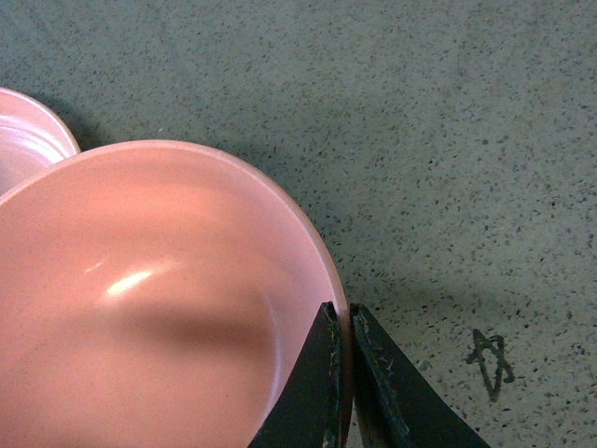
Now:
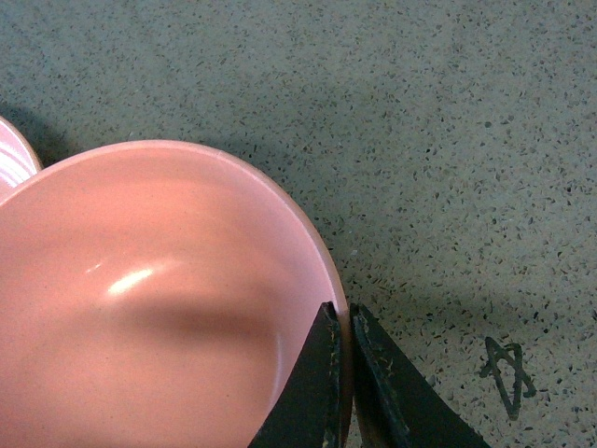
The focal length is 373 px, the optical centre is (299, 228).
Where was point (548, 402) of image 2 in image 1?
[524, 388]
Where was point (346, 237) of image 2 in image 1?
[353, 234]
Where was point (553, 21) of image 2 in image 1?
[547, 54]
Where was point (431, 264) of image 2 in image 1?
[428, 262]
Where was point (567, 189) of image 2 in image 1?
[552, 204]
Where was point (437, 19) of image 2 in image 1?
[445, 44]
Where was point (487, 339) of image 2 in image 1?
[474, 330]
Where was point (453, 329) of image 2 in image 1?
[445, 321]
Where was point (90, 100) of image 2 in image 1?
[123, 96]
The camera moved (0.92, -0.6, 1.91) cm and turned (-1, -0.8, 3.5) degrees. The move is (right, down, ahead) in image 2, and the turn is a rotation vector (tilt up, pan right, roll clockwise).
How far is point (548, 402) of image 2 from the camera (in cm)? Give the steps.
In image 1: (524, 388)
Lens distortion: small
Corrected for the turn = (524, 388) rotated by (1, 0.8, -3.5) degrees = (539, 368)
Shift in y = 368 − 402 = -34 px
Pixels from centre = 368 − 228 = 140 px
Depth = (focal length × move down − pixels from centre × move ahead) ÷ shift = (373 × (-0.6) − 140 × 1.91) ÷ (-34) = (-223.8 − 267.4) ÷ (-34) = -491.2 ÷ (-34) = 14.4 cm
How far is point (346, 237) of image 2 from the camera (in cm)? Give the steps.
In image 1: (353, 234)
Lens distortion: small
Corrected for the turn = (353, 234) rotated by (1, 0.8, -3.5) degrees = (358, 224)
Shift in y = 224 − 237 = -13 px
Pixels from centre = 224 − 228 = -4 px
Depth = (focal length × move down − pixels from centre × move ahead) ÷ shift = (373 × (-0.6) − (-4) × 1.91) ÷ (-13) = (-223.8 − (-7.64)) ÷ (-13) = -216.16 ÷ (-13) = 16.6 cm
